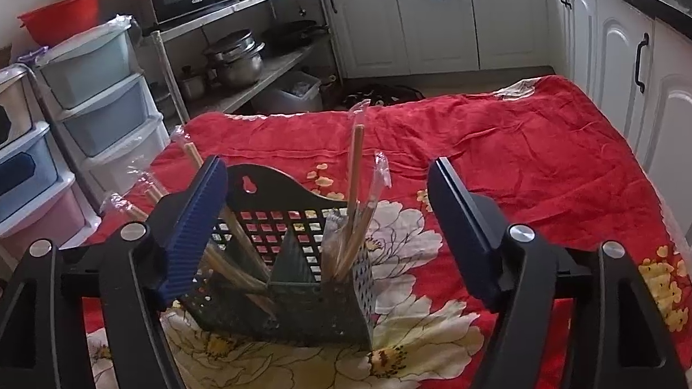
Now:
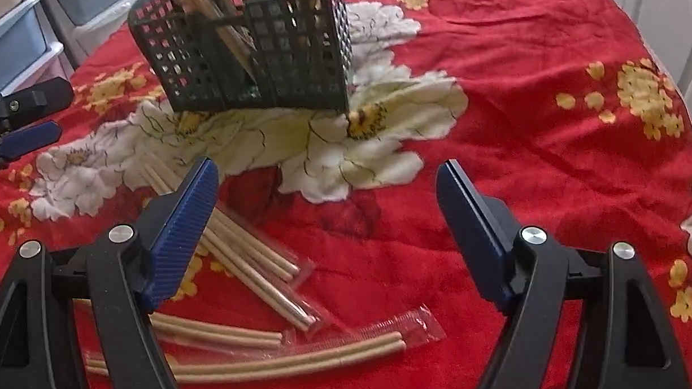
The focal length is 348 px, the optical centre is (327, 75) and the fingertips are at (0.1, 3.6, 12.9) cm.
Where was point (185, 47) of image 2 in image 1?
[208, 295]
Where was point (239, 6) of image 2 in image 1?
[261, 254]
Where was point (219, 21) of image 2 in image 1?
[246, 290]
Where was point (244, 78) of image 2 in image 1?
[266, 316]
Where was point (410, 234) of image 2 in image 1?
out of view
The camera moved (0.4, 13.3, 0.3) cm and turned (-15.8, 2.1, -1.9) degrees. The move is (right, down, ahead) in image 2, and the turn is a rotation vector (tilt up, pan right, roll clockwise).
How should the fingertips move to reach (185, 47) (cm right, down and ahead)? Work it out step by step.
In image 1: (208, 295)
Lens distortion: too large to triangulate
Depth by eye ≈ 26.7 cm
Right of the camera ≈ -11.6 cm
Down from the camera ≈ -2.3 cm
From the fingertips = (right, down, depth) - fingertips = (-11.6, -2.3, 26.7) - (0.1, 3.6, 12.9) = (-11.7, -5.9, 13.8) cm
If I closed now, would that point be between the fingertips? no
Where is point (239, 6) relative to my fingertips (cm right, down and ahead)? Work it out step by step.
In image 1: (261, 254)
Lens distortion: too large to triangulate
Depth by eye ≈ 31.4 cm
Right of the camera ≈ -8.2 cm
Down from the camera ≈ -6.5 cm
From the fingertips = (right, down, depth) - fingertips = (-8.2, -6.5, 31.4) - (0.1, 3.6, 12.9) = (-8.3, -10.1, 18.5) cm
If I closed now, would that point be between the fingertips? no
